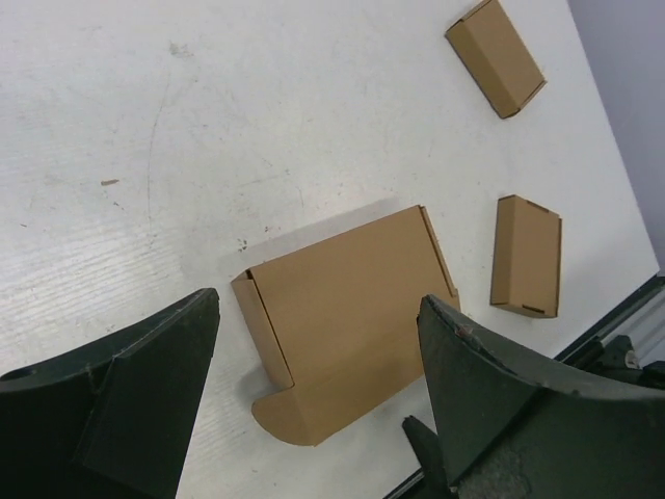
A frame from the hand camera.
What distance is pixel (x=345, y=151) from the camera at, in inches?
16.0 in

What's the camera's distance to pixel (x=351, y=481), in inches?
14.4 in

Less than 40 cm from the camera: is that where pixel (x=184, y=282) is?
yes

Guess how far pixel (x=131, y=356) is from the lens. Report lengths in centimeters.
8.7 cm

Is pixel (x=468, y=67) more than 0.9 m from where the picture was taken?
no

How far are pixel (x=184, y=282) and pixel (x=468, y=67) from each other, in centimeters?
42.3 cm

